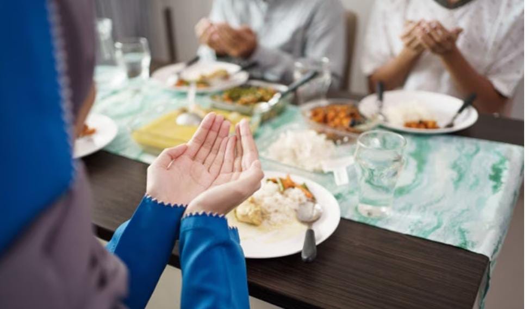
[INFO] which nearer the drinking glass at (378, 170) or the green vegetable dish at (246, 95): drinking glass
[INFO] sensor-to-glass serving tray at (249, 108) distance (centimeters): 141
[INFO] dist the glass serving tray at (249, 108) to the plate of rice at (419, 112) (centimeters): 35
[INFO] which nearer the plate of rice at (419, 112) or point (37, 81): point (37, 81)
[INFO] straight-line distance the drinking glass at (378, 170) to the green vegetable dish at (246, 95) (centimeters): 47
